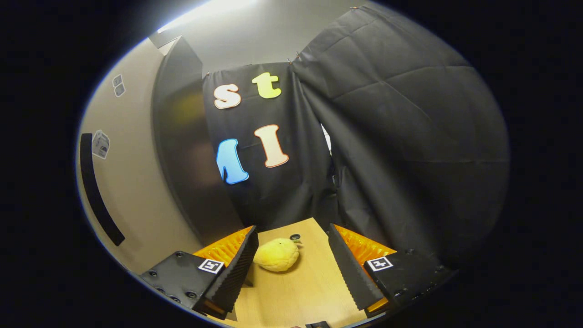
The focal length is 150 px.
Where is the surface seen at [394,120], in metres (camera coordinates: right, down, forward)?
(0.385, -0.198, 0.420)

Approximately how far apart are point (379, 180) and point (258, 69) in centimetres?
128.3

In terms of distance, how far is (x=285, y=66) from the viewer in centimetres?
100.9

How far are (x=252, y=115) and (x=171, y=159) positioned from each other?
31.28 inches

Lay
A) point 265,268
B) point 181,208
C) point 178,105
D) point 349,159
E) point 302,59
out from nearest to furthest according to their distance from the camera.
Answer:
point 181,208, point 178,105, point 265,268, point 349,159, point 302,59

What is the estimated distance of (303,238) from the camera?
648mm

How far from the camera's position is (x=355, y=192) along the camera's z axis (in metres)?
0.780

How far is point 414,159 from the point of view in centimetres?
38.7

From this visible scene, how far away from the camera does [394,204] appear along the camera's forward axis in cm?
49.9

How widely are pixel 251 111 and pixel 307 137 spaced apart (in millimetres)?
451

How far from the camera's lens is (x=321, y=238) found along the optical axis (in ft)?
1.976

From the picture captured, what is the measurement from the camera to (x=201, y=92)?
1.471ft

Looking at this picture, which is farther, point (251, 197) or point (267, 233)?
point (251, 197)

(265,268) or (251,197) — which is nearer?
(265,268)

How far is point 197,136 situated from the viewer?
393 mm

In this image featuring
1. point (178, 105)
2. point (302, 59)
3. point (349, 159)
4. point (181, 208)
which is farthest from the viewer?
point (302, 59)

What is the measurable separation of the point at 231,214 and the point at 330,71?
3.126ft

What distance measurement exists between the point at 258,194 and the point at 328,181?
460 mm

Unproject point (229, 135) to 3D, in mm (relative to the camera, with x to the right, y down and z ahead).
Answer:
(-409, -232, 864)

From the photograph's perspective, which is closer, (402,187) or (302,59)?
(402,187)

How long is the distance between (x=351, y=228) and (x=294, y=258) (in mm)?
511

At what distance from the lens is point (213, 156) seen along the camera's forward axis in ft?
1.700

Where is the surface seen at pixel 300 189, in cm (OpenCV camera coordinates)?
(6.1, 17.8, 100.9)
